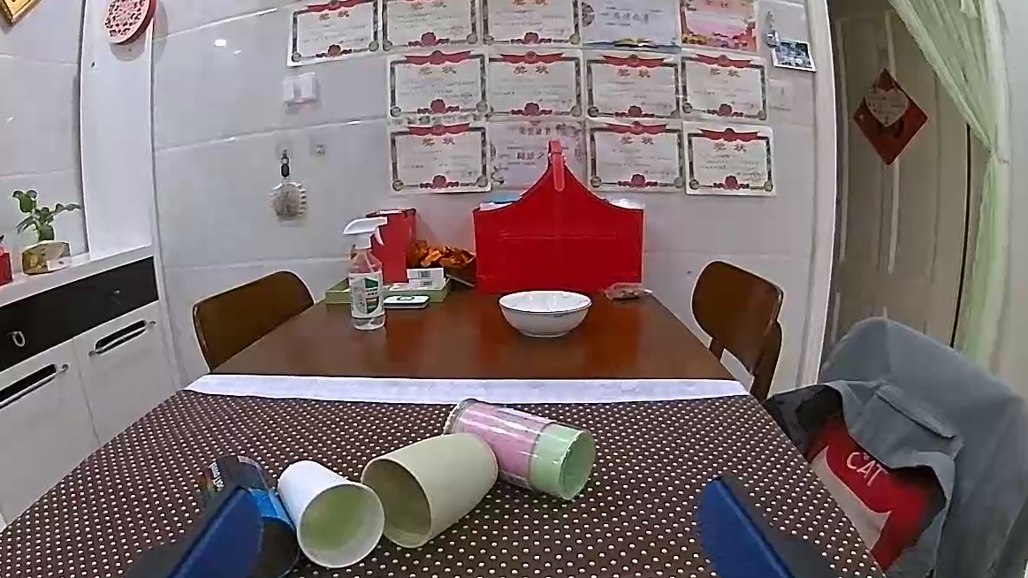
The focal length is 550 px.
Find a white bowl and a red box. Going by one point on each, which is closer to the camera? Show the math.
White bowl: pixel (544, 312), depth ≈ 94.2 cm
Red box: pixel (559, 241), depth ≈ 130.1 cm
Comparison: 94.2 < 130.1
Closer to the camera: white bowl
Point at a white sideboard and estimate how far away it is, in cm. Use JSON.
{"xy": [34, 352], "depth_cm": 106.3}
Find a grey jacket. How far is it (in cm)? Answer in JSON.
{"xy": [935, 431], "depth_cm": 51.0}
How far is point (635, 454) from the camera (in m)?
0.559
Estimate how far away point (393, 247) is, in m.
1.382
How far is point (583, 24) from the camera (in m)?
1.319
